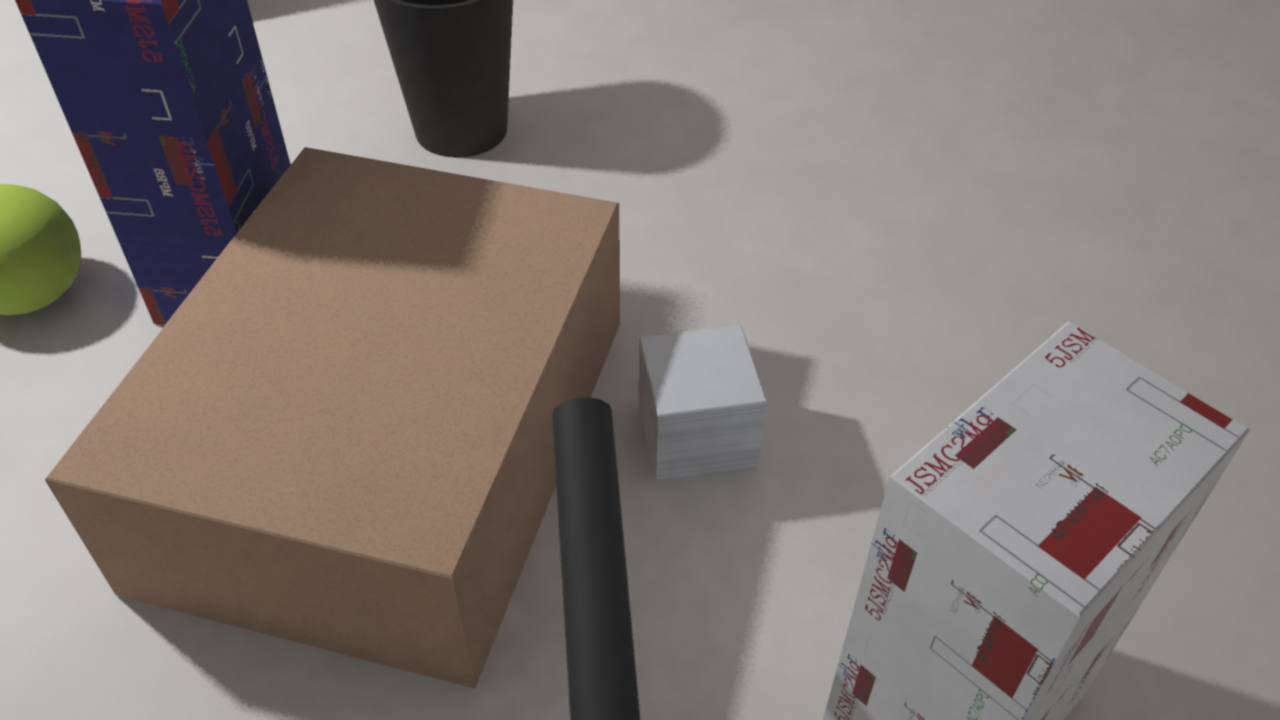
By my estimate, the box located at 1027,539 is 31.3 centimeters from the camera.
The camera is separated from pixel 371,441 by 44.6 centimeters.
Measured in 3D, the distance from the box located at 1027,539 to pixel 588,423 is 15.5 centimeters.
From the viewpoint of this photo, pixel 588,423 is 40.2 centimeters away.
Of pixel 40,221 and pixel 889,665, the shallower in depth is pixel 889,665.
The estimated distance from pixel 371,441 to pixel 889,665 is 21.1 centimeters.
The distance between the camera and pixel 841,711 comes out to 42.6 centimeters.
By my estimate, pixel 704,201 is 68.1 centimeters from the camera.
